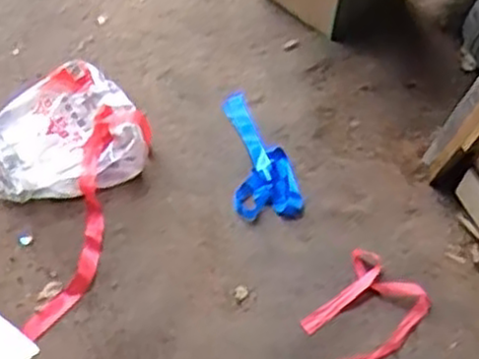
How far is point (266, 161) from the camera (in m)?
1.470
